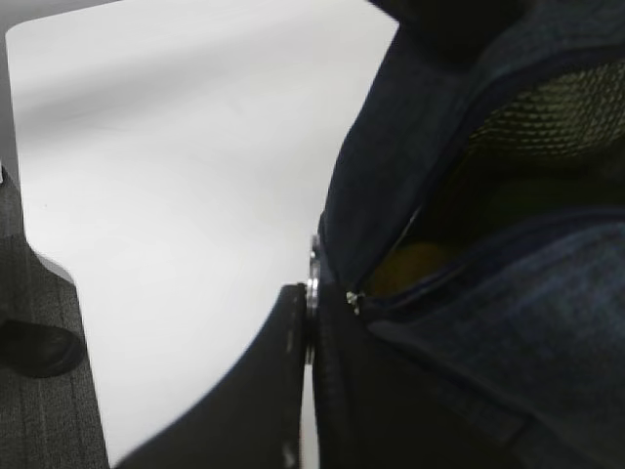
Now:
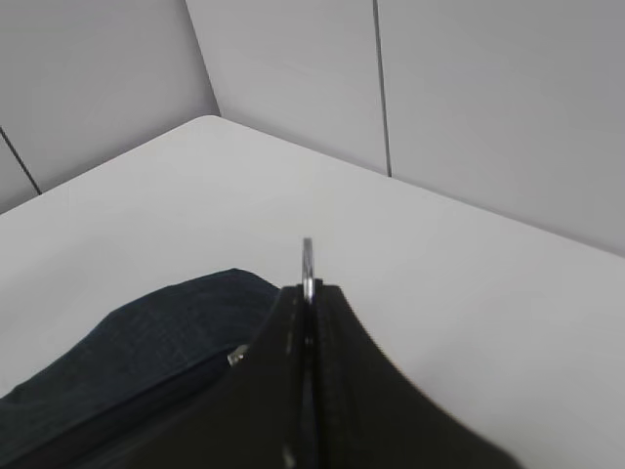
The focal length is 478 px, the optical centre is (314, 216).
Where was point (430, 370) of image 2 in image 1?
out of view
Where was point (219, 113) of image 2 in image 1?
out of view
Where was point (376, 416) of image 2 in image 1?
on the gripper
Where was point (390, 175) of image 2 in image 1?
out of view
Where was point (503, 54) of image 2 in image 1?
out of view
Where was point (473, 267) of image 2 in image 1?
out of view
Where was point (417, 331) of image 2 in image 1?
out of view
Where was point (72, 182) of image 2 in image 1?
out of view
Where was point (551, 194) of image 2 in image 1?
out of view
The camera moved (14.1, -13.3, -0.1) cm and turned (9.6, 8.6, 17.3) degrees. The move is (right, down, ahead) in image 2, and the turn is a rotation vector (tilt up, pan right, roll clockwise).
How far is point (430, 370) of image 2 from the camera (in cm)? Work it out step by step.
Match in image 1: out of view, so can't triangulate
Estimated depth ≈ 36.3 cm
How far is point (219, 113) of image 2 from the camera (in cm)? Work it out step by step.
Match in image 1: out of view, so can't triangulate
Estimated depth ≈ 88.2 cm
